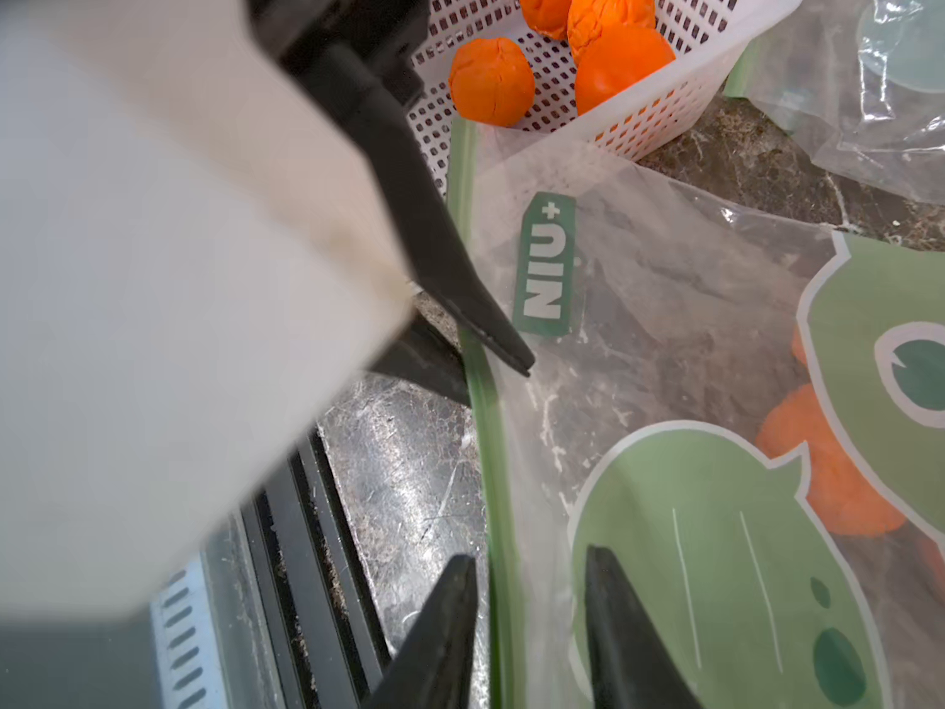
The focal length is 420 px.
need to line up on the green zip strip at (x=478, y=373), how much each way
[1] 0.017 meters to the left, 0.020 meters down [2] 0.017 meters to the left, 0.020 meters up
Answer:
2
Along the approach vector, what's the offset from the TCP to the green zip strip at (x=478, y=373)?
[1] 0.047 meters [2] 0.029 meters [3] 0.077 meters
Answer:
1
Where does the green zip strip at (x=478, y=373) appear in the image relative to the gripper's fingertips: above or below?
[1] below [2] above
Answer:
2
